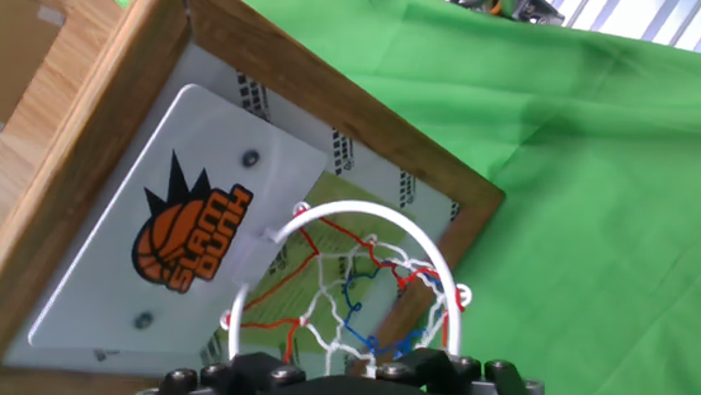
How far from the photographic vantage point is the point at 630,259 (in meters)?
0.473

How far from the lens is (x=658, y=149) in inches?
18.37

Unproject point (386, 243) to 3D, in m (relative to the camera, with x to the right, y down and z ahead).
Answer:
(0.028, 0.035, 0.441)

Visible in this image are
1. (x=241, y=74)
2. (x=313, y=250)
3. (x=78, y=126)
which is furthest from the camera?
(x=313, y=250)

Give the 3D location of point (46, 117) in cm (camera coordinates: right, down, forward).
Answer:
(-64.3, -16.9, 121.8)

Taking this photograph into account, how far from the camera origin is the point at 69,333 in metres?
0.307

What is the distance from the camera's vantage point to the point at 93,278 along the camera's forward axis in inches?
11.79

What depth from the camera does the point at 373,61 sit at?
20.95 inches

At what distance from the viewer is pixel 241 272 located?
357mm

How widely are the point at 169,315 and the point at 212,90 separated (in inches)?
5.45

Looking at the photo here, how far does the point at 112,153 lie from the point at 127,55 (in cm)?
4.8

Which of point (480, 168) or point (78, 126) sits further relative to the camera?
point (480, 168)

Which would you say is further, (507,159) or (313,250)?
(507,159)

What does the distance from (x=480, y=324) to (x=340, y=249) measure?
17.1cm

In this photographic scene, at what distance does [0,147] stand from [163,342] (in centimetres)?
114.0

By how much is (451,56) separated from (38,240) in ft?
1.201

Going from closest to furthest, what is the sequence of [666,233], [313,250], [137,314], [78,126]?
1. [78,126]
2. [137,314]
3. [313,250]
4. [666,233]

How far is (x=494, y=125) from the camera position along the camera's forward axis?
50.2cm

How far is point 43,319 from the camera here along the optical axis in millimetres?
294

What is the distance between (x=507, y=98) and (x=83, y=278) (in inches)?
14.19

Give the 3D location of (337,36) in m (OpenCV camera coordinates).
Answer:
(-0.013, -0.151, 0.539)

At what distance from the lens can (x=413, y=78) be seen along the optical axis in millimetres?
523

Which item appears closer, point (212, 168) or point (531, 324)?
point (212, 168)
